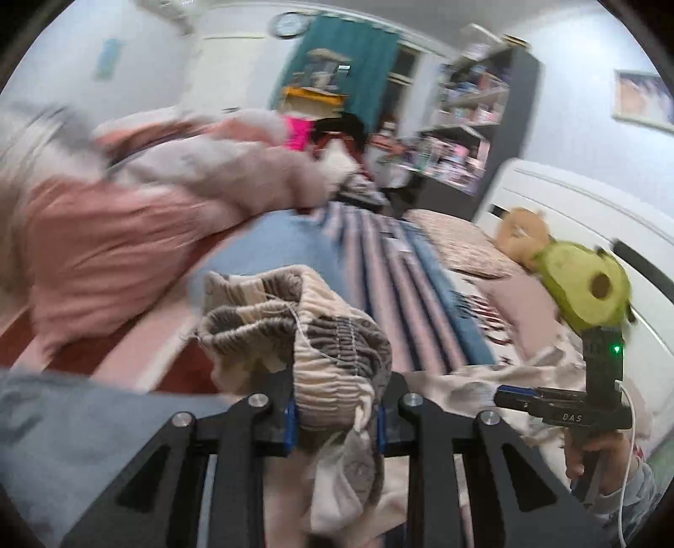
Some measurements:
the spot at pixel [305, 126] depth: 2211 millimetres
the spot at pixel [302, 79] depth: 2061 millimetres
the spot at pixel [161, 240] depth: 288 millimetres
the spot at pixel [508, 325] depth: 583 millimetres
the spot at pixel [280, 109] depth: 2243 millimetres
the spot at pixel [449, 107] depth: 1816 millimetres
